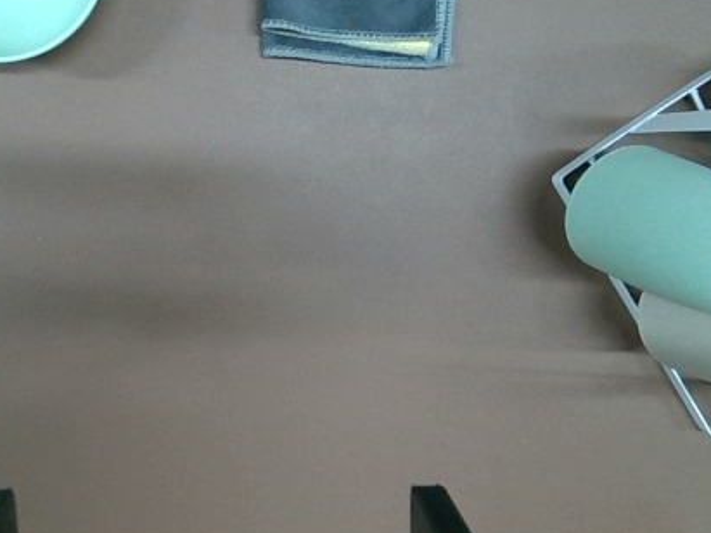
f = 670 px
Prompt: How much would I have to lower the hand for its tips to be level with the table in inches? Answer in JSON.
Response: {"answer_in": 12.0}

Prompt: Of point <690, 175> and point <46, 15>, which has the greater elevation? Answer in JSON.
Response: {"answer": "point <690, 175>"}

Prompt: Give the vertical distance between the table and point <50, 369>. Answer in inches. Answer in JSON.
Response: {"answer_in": 0.0}

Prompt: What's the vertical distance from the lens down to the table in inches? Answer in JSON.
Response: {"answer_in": 17.9}

